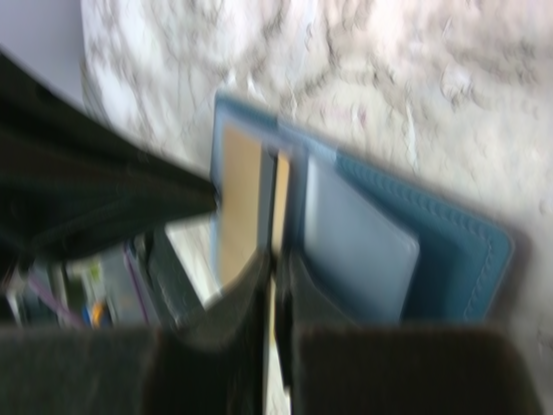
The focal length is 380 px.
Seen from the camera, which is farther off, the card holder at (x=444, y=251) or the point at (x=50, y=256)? The point at (x=50, y=256)
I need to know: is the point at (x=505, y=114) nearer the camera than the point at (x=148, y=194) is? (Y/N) Y
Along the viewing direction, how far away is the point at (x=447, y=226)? Around 9.2 centimetres
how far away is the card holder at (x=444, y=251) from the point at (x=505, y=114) Around 3.6 centimetres
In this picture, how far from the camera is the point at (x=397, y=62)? Around 10.0 centimetres
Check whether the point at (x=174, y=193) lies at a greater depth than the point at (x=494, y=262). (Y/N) Y
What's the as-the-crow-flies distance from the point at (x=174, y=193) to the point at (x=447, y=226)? Around 11.7 centimetres
